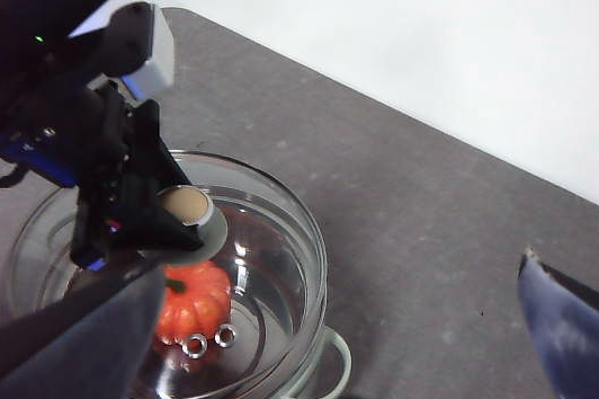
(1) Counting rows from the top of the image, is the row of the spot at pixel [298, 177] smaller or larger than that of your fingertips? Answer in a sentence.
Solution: The row number is smaller for the spot at pixel [298, 177].
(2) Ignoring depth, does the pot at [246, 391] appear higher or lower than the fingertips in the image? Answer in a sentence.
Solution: The pot at [246, 391] is lower in the image.
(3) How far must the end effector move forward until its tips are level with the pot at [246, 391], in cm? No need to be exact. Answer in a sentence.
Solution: Along the tool axis, the pot at [246, 391] sits beyond the tool tip by 18 cm.
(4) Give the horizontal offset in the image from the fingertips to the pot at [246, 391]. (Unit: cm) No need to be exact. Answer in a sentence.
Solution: The lateral shift required before the jaws line up with the pot at [246, 391] is 7 cm left.
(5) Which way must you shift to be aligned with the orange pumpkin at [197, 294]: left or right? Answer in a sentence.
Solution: In this image, the orange pumpkin at [197, 294] sits on the gripper's left.
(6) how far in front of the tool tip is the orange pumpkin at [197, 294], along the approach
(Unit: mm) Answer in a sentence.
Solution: The remaining forward travel before the fingers are even with the orange pumpkin at [197, 294] is 268 mm.
